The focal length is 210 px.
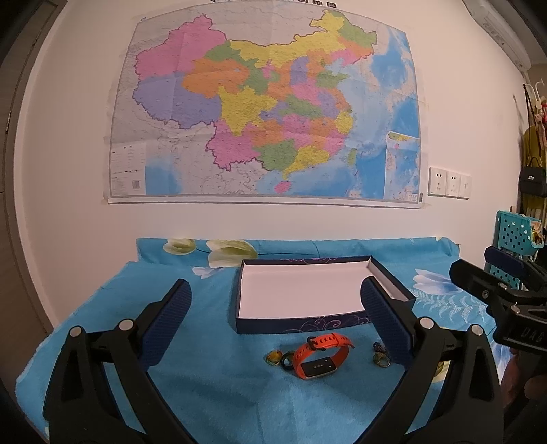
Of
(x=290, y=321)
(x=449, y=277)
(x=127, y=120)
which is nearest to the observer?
(x=290, y=321)

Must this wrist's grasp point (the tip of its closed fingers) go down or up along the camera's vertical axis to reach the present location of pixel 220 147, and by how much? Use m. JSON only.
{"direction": "up", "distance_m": 0.204}

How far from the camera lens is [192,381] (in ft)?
0.558

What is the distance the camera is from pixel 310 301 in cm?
34.1

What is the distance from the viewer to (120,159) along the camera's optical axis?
44.3cm

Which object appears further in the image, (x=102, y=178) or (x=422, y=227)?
(x=422, y=227)

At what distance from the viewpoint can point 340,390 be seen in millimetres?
167

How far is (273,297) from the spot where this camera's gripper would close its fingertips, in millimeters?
243

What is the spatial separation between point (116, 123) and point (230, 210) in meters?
0.427

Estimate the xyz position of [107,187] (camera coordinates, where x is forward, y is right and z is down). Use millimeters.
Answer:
(457, -482, -95)

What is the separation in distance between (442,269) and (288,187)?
0.469 metres

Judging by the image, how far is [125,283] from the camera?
0.333 metres

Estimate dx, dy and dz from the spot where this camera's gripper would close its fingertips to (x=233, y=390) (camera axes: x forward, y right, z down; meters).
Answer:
(0.037, -0.045, 0.148)

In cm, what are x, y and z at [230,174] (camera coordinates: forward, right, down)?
(47.7, -10.4, -10.7)

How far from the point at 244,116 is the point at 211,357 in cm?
47.2

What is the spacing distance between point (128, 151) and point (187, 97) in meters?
0.213

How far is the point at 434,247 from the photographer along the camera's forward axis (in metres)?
0.534

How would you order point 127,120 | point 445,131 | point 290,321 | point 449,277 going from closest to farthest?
point 290,321
point 449,277
point 127,120
point 445,131

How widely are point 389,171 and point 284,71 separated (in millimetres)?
372

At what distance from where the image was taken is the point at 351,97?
442 mm

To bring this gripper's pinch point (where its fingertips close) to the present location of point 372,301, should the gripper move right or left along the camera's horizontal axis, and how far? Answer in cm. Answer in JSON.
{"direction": "right", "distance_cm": 4.9}

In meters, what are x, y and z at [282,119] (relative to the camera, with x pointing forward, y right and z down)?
(0.450, 0.017, -0.233)

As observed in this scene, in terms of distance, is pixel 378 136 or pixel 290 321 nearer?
pixel 290 321

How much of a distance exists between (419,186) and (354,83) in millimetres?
346

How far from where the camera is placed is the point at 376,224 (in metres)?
0.528

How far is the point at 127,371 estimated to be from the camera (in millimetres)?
39
